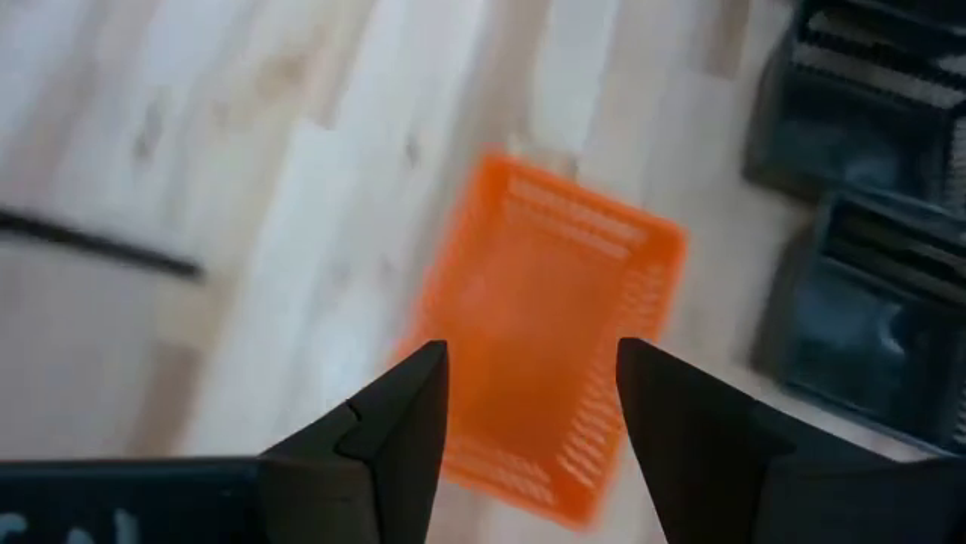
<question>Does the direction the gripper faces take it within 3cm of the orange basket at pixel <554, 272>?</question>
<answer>no</answer>
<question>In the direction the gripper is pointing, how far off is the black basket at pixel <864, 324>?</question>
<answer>approx. 16.9cm</answer>
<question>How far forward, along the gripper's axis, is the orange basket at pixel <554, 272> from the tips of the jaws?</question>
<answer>approx. 17.9cm</answer>
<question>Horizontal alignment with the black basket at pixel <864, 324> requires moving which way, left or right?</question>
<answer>right</answer>
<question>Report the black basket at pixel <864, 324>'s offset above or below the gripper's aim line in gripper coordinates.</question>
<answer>7.1cm down</answer>
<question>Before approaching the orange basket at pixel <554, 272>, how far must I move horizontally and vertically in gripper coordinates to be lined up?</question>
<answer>2.9cm to the right, 4.2cm down</answer>
